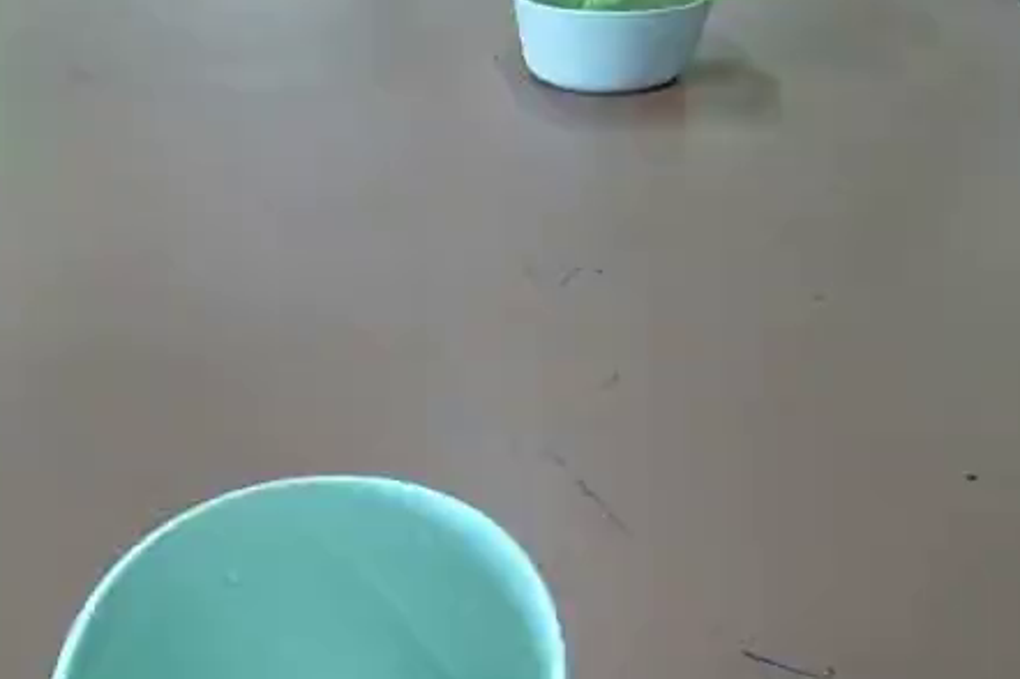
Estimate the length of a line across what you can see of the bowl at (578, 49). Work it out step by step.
Actual span ≈ 10.1 cm
Edge pixels: (518, 28), (692, 53)
Span in the image = √((692 - 518)² + (53 - 28)²) = 176 px
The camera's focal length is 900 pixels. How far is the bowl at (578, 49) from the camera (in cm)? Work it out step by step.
Depth = focal length · actual span / span in the image = 900 · 10.1 / 176 = 51.6 cm
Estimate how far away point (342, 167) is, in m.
0.456
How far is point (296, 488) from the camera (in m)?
0.140
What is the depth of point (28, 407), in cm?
30.8
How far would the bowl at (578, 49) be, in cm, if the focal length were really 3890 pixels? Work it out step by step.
Depth = focal length · actual span / span in the image = 3890 · 10.1 / 176 = 223.2 cm
